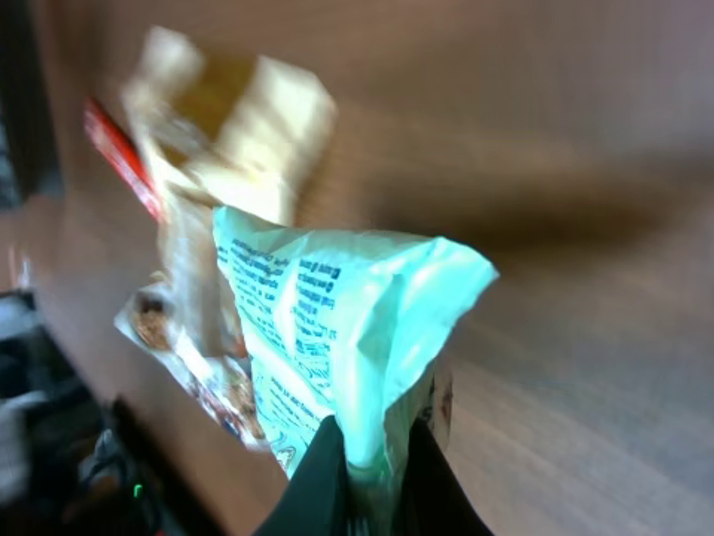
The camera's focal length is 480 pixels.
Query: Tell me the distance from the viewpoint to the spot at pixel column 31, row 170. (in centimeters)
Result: approx. 52.0 centimeters
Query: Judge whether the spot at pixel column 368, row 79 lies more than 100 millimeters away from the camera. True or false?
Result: true
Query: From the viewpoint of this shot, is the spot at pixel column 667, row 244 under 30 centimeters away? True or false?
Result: true
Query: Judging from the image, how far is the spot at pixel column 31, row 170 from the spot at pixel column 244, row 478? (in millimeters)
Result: approx. 395 millimeters
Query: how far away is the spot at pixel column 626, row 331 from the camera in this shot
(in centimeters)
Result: approx. 13.9 centimeters
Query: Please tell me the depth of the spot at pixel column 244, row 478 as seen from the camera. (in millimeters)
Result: approx. 370 millimeters
